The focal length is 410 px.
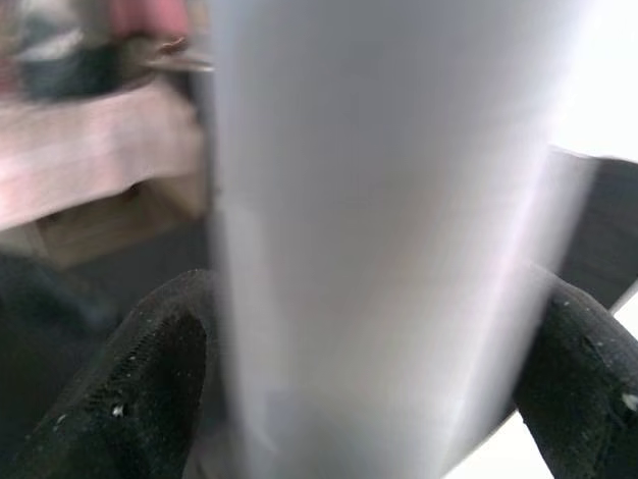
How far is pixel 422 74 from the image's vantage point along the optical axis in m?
0.05

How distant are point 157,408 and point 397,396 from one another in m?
0.04

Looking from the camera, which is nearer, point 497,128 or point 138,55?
point 497,128

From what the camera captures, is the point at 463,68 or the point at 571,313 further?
the point at 571,313

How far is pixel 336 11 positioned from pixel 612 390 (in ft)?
0.21

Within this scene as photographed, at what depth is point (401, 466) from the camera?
0.238 feet

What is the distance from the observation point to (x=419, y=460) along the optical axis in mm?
72

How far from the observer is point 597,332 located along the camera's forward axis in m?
0.07

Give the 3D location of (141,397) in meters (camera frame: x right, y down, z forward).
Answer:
(-0.027, 0.024, 0.064)

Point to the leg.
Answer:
[379, 219]

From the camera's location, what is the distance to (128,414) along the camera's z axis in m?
0.06

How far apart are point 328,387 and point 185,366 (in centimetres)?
2.8

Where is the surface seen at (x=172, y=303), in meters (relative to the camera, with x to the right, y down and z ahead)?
(-0.027, 0.012, 0.076)

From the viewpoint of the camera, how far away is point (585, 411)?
0.218 ft

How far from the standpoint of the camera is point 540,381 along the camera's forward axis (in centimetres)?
7.5

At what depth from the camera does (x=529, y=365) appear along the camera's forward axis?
0.08 m

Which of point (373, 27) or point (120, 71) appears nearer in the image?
point (373, 27)

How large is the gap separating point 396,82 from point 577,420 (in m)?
0.06
